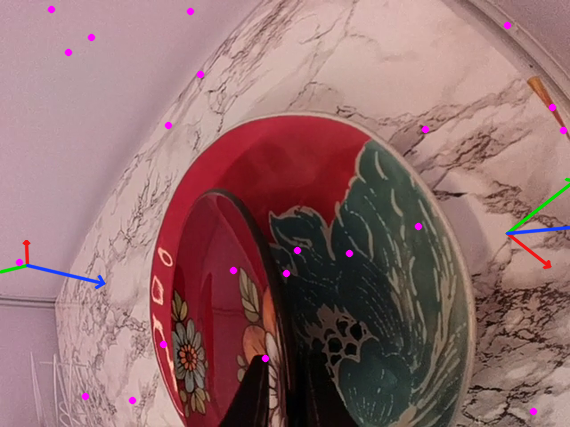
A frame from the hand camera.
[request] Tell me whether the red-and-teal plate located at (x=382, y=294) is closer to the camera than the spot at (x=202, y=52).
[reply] Yep.
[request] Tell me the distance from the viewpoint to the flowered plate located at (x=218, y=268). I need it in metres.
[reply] 0.174
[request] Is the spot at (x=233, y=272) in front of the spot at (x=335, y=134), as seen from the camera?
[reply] Nope.
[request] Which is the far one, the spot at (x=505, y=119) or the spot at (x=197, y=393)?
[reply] spot at (x=197, y=393)
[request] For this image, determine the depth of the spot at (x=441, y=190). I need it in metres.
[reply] 0.128
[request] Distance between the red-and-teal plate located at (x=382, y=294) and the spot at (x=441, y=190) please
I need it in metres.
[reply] 0.056
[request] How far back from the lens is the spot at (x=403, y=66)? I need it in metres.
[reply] 0.147
